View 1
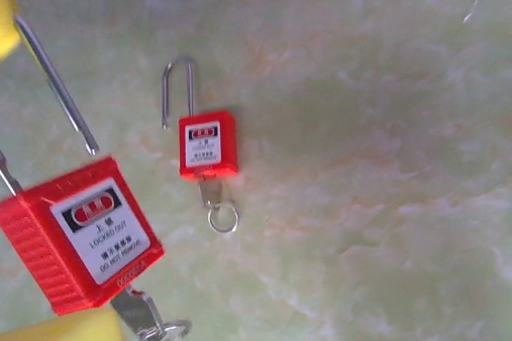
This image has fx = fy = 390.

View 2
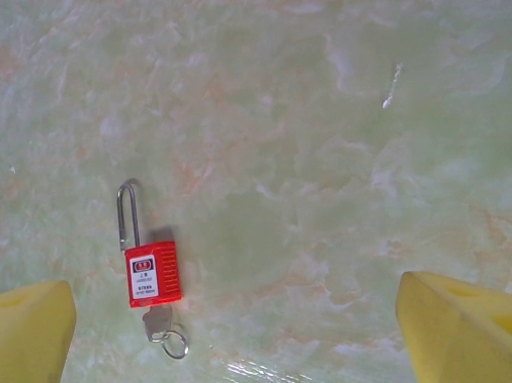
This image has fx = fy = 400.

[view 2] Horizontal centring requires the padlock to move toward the right.
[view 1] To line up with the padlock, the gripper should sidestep left.
